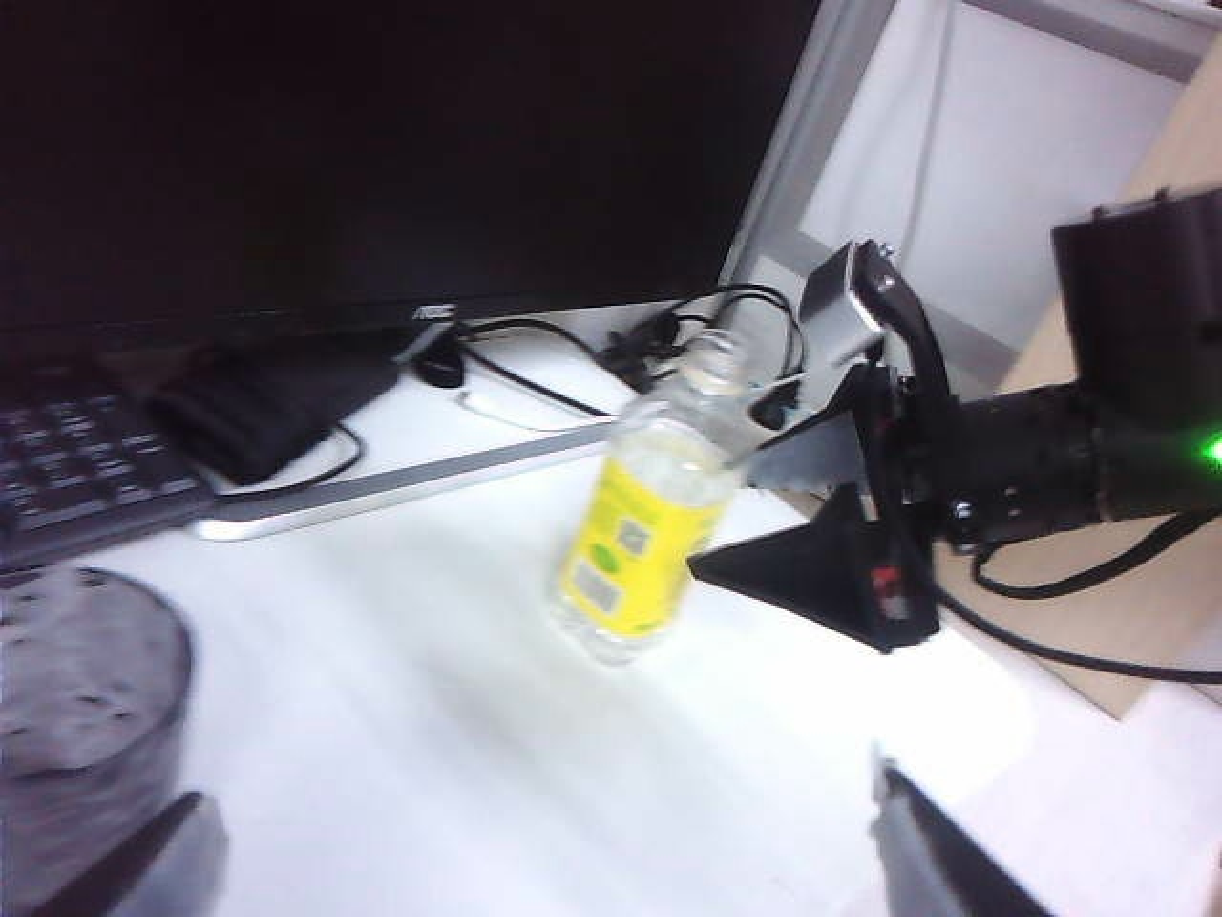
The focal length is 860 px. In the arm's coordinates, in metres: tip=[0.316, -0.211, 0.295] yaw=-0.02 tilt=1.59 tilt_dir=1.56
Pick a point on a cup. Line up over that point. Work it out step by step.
Cup: pixel (77, 717)
Spot straight below the gripper: below the image
Offset right in the image ~ -0.131 m
Offset up in the image ~ 0.148 m
Image right, in the arm's axes = (cos(yaw), sin(yaw)) = (cos(-0.02), sin(-0.02)) = (1.000, -0.020)
Image up, in the arm's axes = (-sin(yaw), cos(yaw)) = (0.020, 1.000)
Move = offset right * image right + offset up * image up = -0.131 * (1.000, -0.020) + 0.148 * (0.020, 1.000) = (-0.128, 0.151) m
New position = tip + move = (0.316, -0.211) + (-0.128, 0.151) = (0.188, -0.060) m
Length of the move = sqrt((-0.128)**2 + 0.151**2) = 0.198 m
Already lined up (within 0.02 m)? 0.198 >= 0.02, so no
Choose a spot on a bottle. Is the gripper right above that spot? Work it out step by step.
Bottle: pixel (640, 526)
Spot straight below the gripper: below the image
Offset right in the image ~ 0.044 m
Offset up in the image ~ 0.244 m
Image right, in the arm's axes = (cos(yaw), sin(yaw)) = (cos(-0.02), sin(-0.02)) = (1.000, -0.020)
Image up, in the arm's axes = (-sin(yaw), cos(yaw)) = (0.020, 1.000)
Move = offset right * image right + offset up * image up = 0.044 * (1.000, -0.020) + 0.244 * (0.020, 1.000) = (0.049, 0.243) m
New position = tip + move = (0.316, -0.211) + (0.049, 0.243) = (0.365, 0.032) m
Length of the move = sqrt(0.049**2 + 0.243**2) = 0.248 m
Lined up (within 0.02 m)? 0.248 >= 0.02, so no
